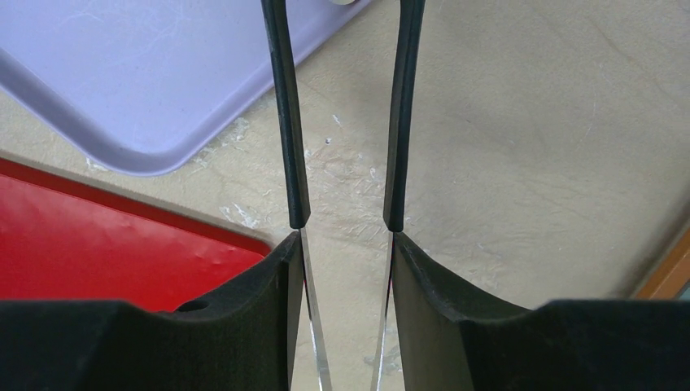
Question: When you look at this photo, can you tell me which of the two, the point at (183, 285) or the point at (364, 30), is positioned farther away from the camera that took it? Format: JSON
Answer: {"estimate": "point at (183, 285)"}

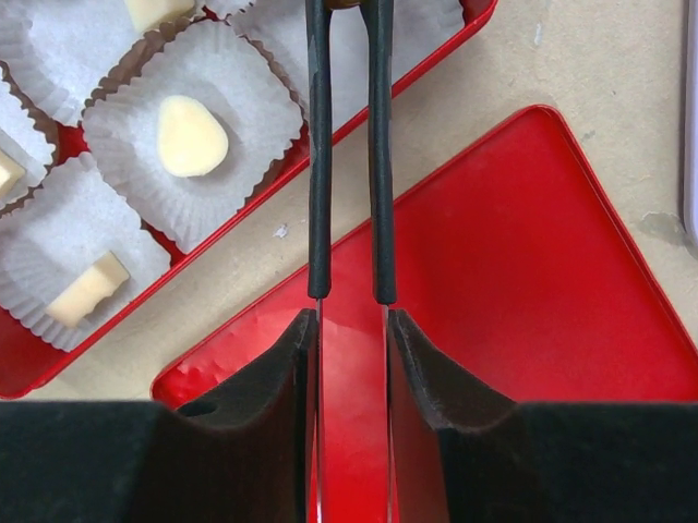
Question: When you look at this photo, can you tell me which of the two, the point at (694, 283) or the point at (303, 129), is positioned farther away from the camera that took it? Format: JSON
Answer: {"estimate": "point at (694, 283)"}

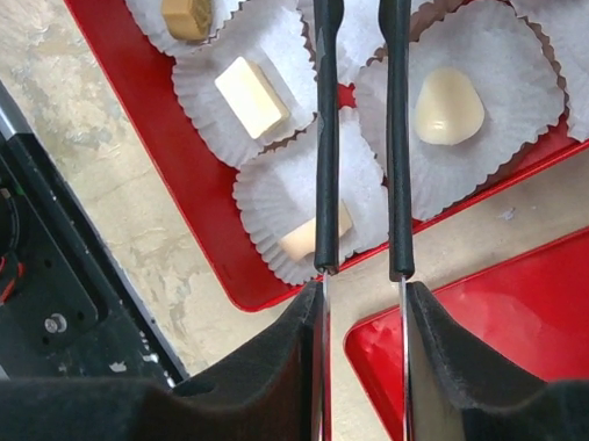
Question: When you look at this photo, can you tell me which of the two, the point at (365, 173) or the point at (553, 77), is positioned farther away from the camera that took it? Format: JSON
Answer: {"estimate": "point at (365, 173)"}

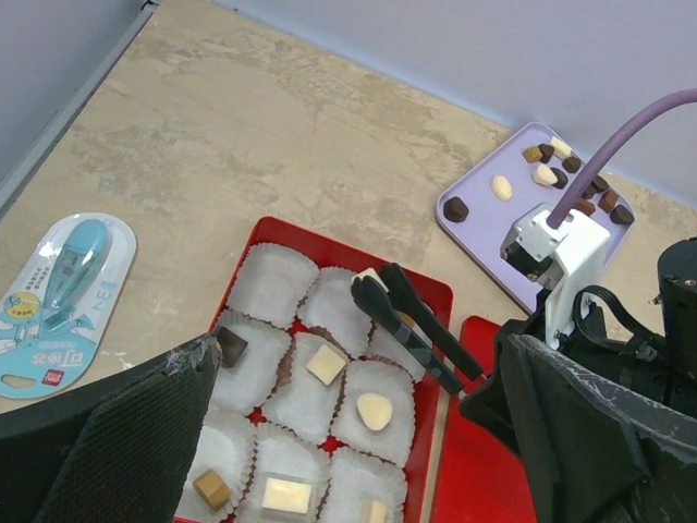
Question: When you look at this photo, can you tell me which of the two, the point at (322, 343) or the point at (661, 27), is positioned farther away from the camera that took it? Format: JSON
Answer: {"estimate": "point at (661, 27)"}

